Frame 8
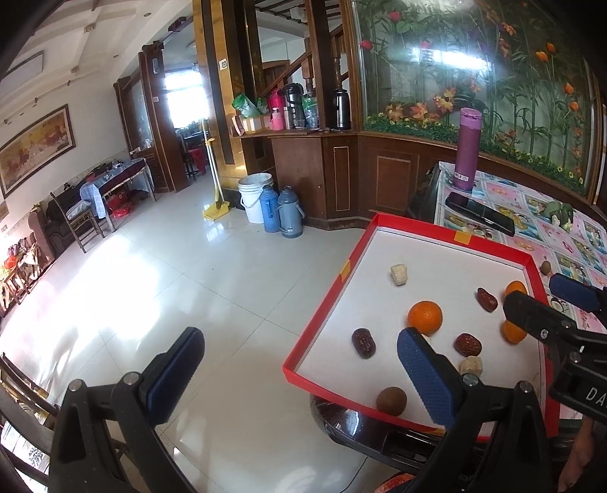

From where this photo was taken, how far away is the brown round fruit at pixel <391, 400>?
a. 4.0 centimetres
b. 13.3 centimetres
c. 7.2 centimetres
b. 13.3 centimetres

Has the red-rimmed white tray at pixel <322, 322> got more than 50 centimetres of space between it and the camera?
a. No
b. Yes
a. No

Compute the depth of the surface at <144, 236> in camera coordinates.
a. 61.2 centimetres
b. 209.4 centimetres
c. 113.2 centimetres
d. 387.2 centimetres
b. 209.4 centimetres

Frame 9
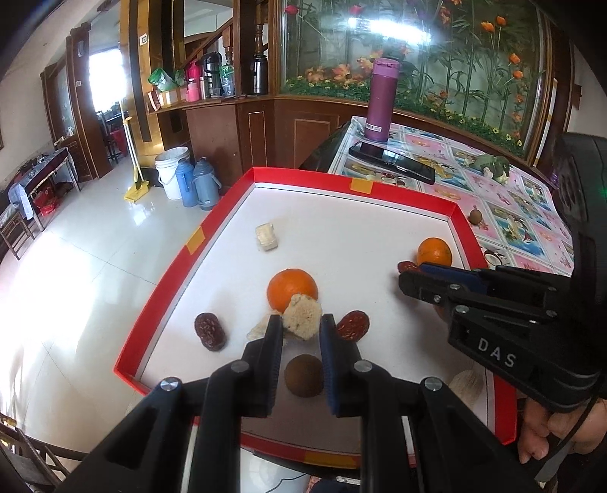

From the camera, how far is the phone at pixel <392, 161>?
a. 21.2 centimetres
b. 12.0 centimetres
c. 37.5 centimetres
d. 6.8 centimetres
c. 37.5 centimetres

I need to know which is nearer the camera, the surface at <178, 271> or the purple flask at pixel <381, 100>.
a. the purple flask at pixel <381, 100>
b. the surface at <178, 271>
b. the surface at <178, 271>

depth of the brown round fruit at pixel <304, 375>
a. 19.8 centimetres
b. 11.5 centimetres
b. 11.5 centimetres

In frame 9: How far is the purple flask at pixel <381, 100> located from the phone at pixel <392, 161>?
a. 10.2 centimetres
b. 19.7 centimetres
b. 19.7 centimetres

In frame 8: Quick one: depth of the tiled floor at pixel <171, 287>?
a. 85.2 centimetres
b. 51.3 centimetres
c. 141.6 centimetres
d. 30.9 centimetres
c. 141.6 centimetres

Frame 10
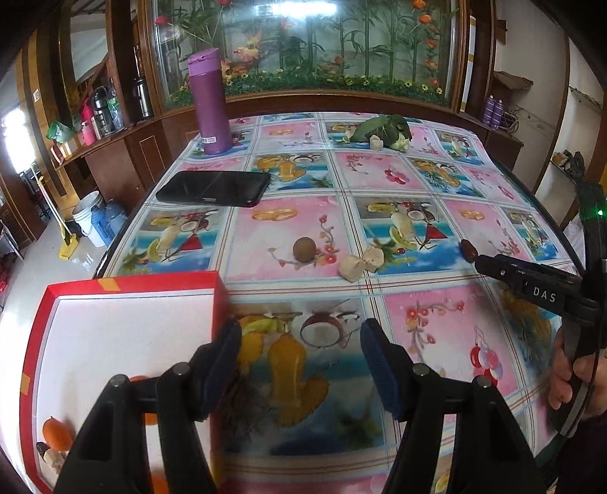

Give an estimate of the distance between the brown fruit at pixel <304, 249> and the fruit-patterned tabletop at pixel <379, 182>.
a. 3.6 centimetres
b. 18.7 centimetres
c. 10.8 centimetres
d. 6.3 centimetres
b. 18.7 centimetres

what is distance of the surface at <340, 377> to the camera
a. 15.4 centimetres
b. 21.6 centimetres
a. 15.4 centimetres

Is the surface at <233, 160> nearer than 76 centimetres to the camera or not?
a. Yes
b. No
a. Yes

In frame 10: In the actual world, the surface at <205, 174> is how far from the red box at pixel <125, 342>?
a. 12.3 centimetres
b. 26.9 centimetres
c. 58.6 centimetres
b. 26.9 centimetres

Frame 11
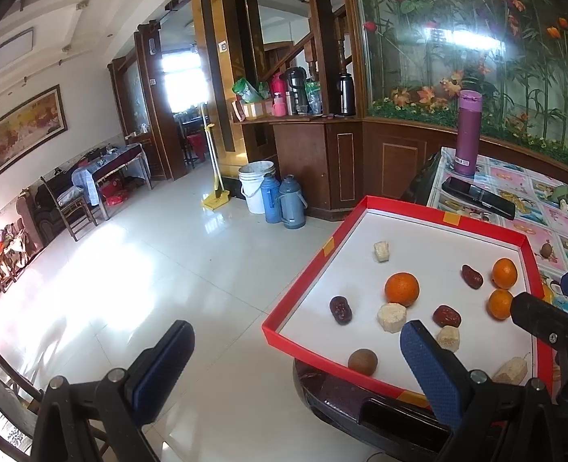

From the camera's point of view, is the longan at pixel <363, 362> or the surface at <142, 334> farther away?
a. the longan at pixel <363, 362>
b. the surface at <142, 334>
b. the surface at <142, 334>

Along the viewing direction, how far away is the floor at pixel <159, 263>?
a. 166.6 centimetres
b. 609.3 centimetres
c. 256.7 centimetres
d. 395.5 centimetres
a. 166.6 centimetres

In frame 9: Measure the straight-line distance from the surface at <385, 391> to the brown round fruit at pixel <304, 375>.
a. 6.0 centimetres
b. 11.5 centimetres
a. 6.0 centimetres

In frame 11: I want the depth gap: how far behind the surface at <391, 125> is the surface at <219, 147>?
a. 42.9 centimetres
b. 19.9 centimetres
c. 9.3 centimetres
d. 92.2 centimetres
d. 92.2 centimetres

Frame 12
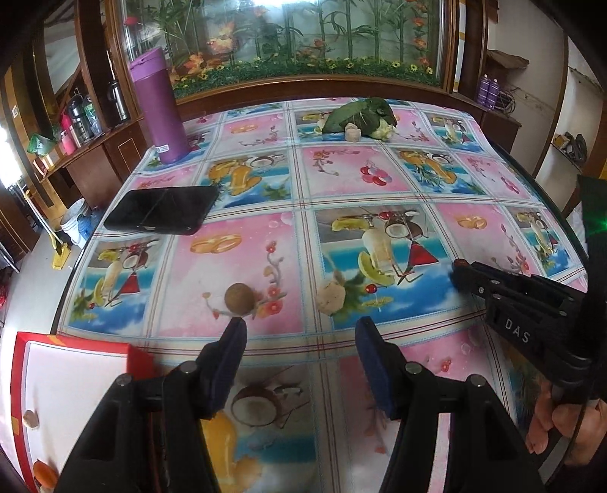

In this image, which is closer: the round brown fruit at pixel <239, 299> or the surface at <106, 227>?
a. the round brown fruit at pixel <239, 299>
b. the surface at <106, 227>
a. the round brown fruit at pixel <239, 299>

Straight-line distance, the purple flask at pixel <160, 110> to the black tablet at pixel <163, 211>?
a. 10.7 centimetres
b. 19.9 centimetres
b. 19.9 centimetres

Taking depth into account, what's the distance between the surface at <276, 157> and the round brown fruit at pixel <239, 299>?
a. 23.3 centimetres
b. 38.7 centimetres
a. 23.3 centimetres

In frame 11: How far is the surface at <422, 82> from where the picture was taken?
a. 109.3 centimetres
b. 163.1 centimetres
a. 109.3 centimetres

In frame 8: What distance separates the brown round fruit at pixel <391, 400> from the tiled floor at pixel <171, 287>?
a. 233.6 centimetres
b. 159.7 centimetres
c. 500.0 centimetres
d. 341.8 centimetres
b. 159.7 centimetres

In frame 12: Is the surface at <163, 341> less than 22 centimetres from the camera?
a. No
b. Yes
b. Yes

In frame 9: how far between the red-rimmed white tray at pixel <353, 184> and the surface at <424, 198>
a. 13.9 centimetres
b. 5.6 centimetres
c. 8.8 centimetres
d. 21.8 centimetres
c. 8.8 centimetres

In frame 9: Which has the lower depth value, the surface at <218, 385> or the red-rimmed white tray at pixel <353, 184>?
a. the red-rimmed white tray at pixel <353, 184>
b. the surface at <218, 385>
b. the surface at <218, 385>

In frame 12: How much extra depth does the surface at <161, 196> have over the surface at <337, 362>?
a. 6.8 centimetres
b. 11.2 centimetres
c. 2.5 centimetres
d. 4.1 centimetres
b. 11.2 centimetres

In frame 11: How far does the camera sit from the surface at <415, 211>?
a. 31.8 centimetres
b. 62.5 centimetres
a. 31.8 centimetres

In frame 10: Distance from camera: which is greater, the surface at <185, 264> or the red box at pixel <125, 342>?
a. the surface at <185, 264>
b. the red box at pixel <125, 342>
a. the surface at <185, 264>

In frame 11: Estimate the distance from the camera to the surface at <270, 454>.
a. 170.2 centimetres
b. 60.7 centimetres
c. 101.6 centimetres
b. 60.7 centimetres

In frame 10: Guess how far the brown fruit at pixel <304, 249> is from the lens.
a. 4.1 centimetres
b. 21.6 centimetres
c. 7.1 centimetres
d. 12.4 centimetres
b. 21.6 centimetres

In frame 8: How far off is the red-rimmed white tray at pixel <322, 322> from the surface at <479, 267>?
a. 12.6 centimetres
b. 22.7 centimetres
b. 22.7 centimetres

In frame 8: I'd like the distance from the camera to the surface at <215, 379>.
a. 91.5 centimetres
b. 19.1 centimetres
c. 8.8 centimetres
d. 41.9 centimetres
a. 91.5 centimetres

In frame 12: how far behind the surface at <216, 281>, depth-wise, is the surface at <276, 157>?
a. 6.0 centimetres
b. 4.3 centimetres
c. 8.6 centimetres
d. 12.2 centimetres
d. 12.2 centimetres

